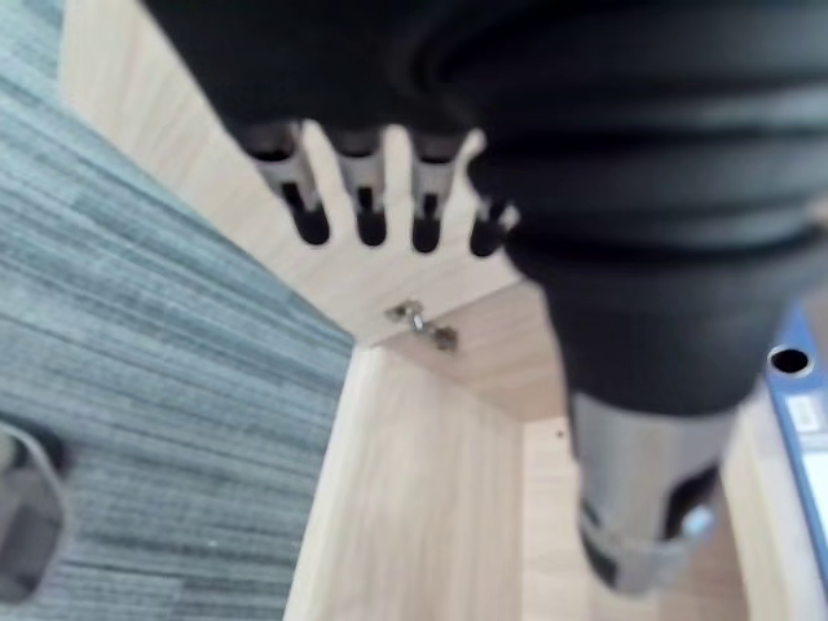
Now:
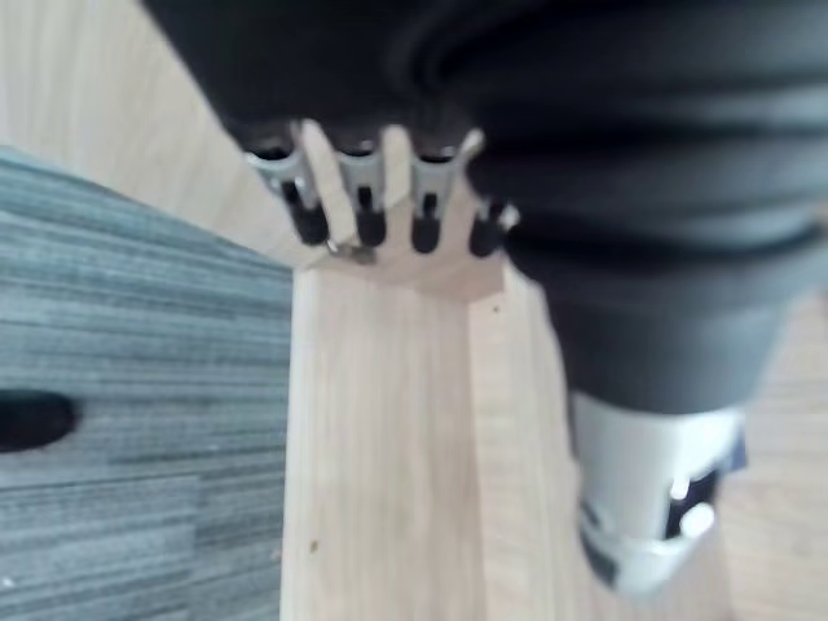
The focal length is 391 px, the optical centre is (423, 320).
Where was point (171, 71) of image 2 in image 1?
hidden
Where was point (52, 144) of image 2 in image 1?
[172, 161]
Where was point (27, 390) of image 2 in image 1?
[25, 414]
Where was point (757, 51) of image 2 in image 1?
on the gripper
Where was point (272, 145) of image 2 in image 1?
on the gripper
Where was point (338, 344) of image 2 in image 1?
[389, 438]
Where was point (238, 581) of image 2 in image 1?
out of view
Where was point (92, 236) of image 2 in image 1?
[167, 264]
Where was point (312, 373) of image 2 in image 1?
[355, 466]
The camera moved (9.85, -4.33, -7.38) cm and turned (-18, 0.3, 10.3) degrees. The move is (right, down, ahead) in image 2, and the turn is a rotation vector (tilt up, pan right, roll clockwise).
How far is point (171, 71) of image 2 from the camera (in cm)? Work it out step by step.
Same point in image 1: hidden, so can't triangulate
Depth ≈ 29.9 cm
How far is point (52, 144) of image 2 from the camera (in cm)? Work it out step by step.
Same point in image 1: (172, 161)
Lens distortion: small
With the camera's turn undone = (172, 161) rotated by (18, -0.3, -10.3) degrees = (81, 53)
Disparity in y = 53 - 144 = -91 px
Pixels from centre = 53 - 320 = -267 px
Depth = (focal length · move down - pixels from centre · move ahead) / disparity = (391 · (-4.33) - (-267) · (-7.38)) / (-91) = (-1693.03 - 1970.46) / (-91) = -3663.49 / (-91) = 40.3 cm
